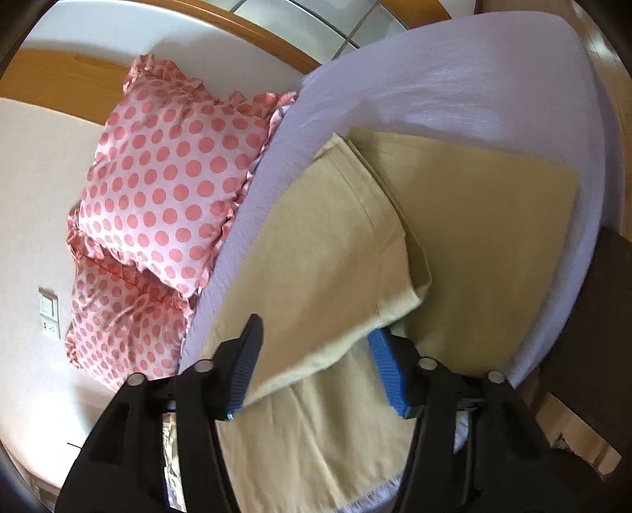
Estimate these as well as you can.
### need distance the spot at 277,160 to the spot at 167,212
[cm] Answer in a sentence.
The spot at 277,160 and the spot at 167,212 sit about 20.6 cm from each other.

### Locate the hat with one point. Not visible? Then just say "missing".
missing

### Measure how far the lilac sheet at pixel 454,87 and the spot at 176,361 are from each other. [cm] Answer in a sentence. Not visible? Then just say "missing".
The distance from the lilac sheet at pixel 454,87 to the spot at 176,361 is 65.1 cm.

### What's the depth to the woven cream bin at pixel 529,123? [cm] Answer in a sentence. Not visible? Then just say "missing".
missing

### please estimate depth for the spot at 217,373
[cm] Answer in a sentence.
From where the picture was taken, the spot at 217,373 is about 7.4 cm away.

